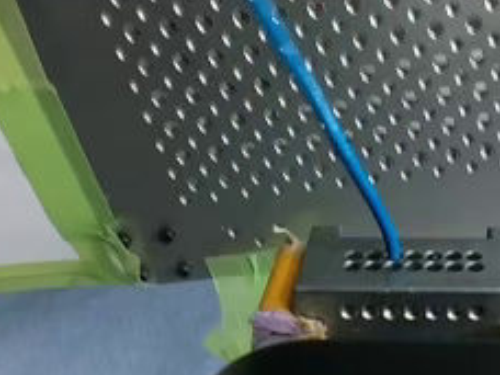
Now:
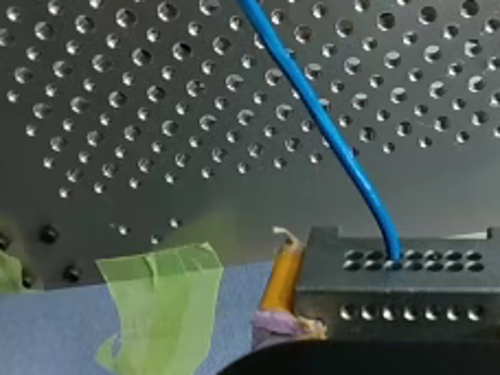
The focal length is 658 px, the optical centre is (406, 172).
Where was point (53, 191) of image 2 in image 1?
[174, 198]
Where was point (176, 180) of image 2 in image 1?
[282, 191]
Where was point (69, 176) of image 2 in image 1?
[190, 186]
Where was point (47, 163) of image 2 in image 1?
[171, 174]
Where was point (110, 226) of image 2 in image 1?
[221, 229]
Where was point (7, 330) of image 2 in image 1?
[113, 319]
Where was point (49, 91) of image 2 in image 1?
[179, 112]
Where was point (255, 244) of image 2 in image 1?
hidden
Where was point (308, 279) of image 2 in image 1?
on the gripper
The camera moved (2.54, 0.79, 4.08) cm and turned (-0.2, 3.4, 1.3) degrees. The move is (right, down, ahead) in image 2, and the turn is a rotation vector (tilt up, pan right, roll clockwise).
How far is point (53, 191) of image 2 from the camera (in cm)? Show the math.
Same point in image 1: (174, 198)
Lens distortion: small
Without the rotation = (174, 198) rotated by (0.2, -3.4, -1.3) degrees = (130, 202)
Parallax in x = 130 − 53 = 77 px
Pixels from centre = 130 − 406 = -276 px
Depth = (focal length × move right − pixels from centre × move ahead) ÷ parallax = (658 × 2.54 − (-276) × 4.08) ÷ 77 = (1671.32 − (-1126.08)) ÷ 77 = 2797.4 ÷ 77 = 36.3 cm
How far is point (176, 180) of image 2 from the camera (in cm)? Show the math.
Same point in image 1: (282, 191)
Lens distortion: small
Without the rotation = (282, 191) rotated by (0.2, -3.4, -1.3) degrees = (242, 192)
Parallax in x = 242 − 176 = 66 px
Pixels from centre = 242 − 406 = -164 px
Depth = (focal length × move right − pixels from centre × move ahead) ÷ parallax = (658 × 2.54 − (-164) × 4.08) ÷ 66 = (1671.32 − (-669.12)) ÷ 66 = 2340.44 ÷ 66 = 35.5 cm
